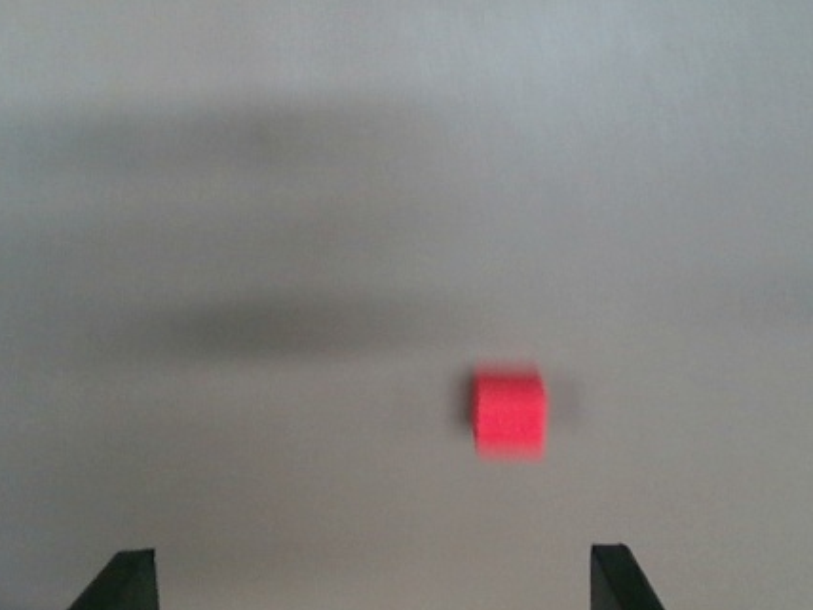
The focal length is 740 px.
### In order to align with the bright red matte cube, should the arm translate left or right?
right

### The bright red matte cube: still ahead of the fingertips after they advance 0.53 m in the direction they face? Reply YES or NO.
NO

